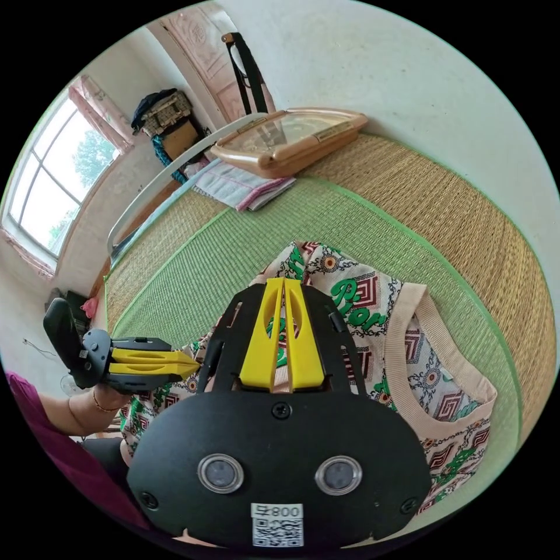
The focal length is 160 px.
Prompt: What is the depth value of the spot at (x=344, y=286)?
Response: ~7.5 inches

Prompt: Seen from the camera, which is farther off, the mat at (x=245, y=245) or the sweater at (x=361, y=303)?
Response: the mat

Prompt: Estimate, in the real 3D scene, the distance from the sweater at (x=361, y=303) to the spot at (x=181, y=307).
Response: ~11.9 inches

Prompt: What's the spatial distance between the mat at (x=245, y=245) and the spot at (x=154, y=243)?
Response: ~14.4 inches

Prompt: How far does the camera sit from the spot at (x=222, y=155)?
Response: ~13.6 inches

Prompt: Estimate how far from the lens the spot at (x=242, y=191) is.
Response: ~12.2 inches

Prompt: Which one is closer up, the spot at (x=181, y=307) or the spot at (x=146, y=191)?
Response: the spot at (x=181, y=307)

